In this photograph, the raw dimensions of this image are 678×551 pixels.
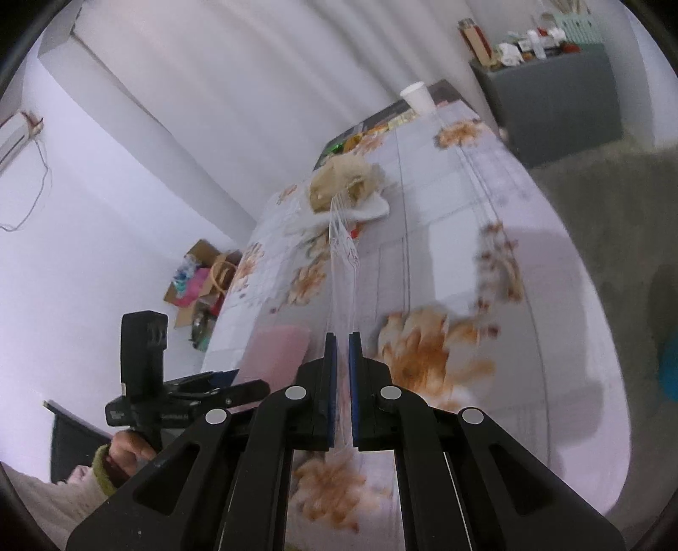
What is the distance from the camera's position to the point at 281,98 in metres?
0.839

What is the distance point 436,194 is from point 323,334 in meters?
0.204

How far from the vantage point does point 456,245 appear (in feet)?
0.728

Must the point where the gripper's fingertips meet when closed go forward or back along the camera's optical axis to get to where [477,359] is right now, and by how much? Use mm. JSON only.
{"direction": "forward", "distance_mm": 29}

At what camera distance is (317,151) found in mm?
1008

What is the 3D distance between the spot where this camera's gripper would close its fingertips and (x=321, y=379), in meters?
0.040

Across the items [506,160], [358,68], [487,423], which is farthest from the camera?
[358,68]

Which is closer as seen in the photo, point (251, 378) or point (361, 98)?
point (251, 378)

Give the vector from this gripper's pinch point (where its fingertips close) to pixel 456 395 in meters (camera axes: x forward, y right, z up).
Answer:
(0.026, 0.075, -0.036)

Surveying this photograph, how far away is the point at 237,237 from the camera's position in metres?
1.338

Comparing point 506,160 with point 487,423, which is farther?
point 506,160

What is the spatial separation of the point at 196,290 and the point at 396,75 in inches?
55.64

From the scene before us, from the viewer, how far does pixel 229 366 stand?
1.227ft

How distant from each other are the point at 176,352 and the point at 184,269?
20.26 inches

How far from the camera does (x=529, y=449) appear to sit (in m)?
0.102

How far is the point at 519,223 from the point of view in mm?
184

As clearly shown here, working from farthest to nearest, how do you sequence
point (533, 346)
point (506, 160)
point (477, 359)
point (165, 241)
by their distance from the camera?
1. point (165, 241)
2. point (506, 160)
3. point (477, 359)
4. point (533, 346)

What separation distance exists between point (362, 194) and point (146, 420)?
1.124 feet

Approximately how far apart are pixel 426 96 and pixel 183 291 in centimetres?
152.1

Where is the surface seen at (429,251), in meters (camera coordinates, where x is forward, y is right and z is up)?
(0.240, 0.083, 0.034)

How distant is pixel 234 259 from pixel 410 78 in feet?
3.959

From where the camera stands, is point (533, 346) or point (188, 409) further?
point (188, 409)

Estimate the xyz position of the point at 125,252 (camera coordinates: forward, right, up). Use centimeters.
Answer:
(134.8, -151.1, 24.2)

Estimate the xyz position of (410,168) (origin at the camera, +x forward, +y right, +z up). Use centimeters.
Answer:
(34.3, 9.8, 17.1)

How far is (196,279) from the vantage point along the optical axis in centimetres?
132.2

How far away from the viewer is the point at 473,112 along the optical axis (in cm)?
32.0

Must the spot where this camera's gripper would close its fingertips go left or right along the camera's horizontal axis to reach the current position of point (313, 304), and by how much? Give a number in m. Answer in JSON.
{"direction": "left", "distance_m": 0.037}
